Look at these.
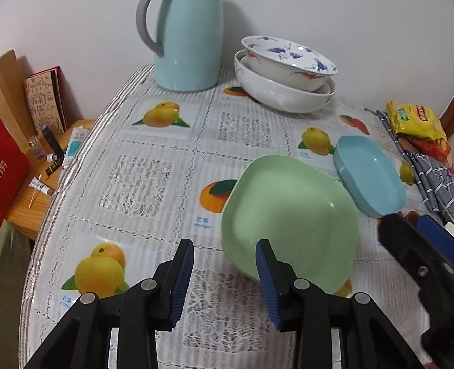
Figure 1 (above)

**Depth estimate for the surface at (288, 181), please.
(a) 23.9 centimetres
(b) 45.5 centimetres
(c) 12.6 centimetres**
a

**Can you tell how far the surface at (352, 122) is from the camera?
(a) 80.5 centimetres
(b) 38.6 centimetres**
b

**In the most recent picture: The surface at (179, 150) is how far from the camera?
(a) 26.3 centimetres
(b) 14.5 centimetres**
a

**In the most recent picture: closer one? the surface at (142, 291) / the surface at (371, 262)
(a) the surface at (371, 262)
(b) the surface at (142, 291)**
b

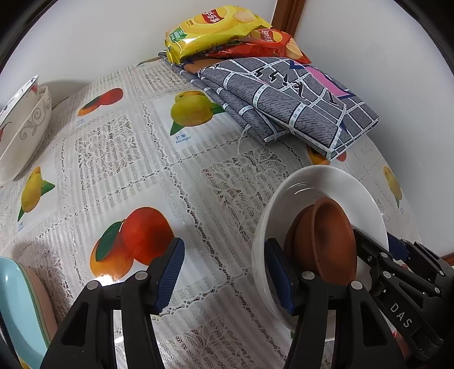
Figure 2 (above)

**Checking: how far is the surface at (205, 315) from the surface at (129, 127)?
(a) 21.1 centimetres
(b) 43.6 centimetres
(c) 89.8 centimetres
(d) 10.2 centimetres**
a

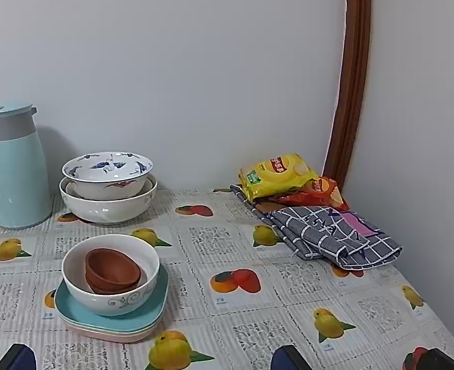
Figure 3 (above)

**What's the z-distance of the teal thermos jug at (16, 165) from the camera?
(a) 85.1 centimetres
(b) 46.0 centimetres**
b

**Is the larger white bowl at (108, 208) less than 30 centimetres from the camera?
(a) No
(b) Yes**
a

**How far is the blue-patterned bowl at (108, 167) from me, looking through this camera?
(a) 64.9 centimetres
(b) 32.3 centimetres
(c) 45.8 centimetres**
a

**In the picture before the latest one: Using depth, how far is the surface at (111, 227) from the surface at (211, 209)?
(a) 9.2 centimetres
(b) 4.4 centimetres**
a

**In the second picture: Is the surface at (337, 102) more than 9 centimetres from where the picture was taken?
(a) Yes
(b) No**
a

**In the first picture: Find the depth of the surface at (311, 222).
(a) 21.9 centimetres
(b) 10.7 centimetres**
a

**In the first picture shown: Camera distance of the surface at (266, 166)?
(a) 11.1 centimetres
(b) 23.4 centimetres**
b

